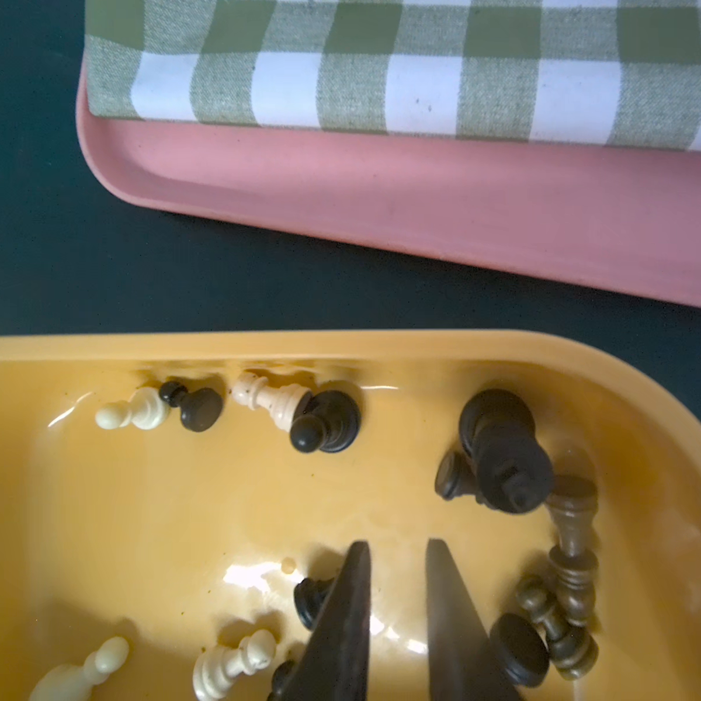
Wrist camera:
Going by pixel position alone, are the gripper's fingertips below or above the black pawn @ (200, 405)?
below
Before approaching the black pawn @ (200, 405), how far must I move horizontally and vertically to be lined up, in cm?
7.0 left, then 0.4 up
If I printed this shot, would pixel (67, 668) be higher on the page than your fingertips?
no
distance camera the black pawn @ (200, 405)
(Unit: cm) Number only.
14.6
